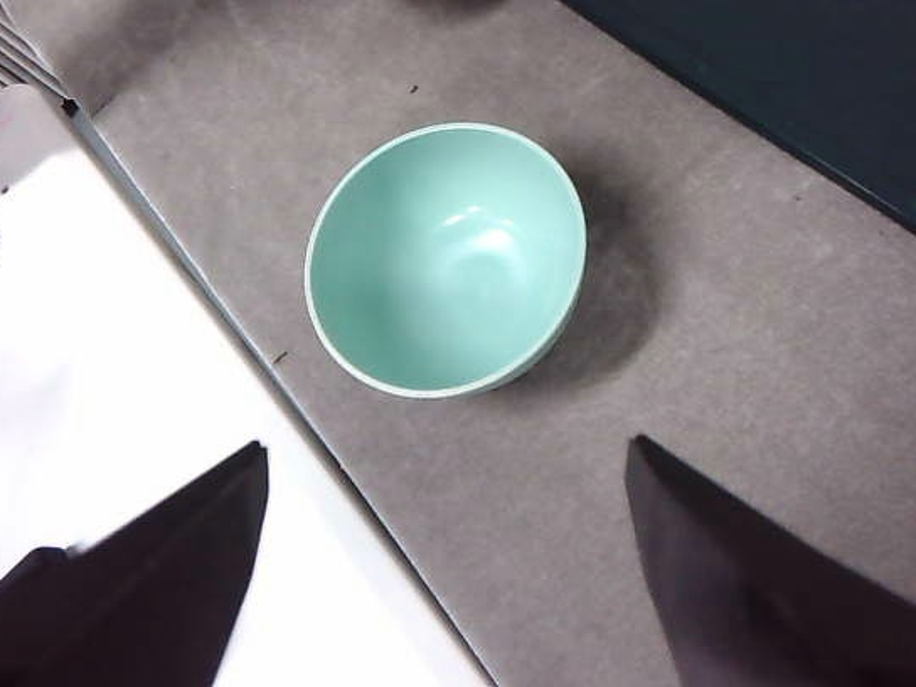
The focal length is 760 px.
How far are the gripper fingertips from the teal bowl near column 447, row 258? The fingertips are 24.1 cm from the teal bowl near column 447, row 258.
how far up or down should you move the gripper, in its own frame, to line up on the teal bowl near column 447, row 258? For the arm to point straight at the teal bowl near column 447, row 258, its up/down shift in the end effector's frame is 4.9 cm down.
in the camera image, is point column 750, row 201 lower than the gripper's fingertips No.
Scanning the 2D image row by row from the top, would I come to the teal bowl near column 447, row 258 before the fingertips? Yes.
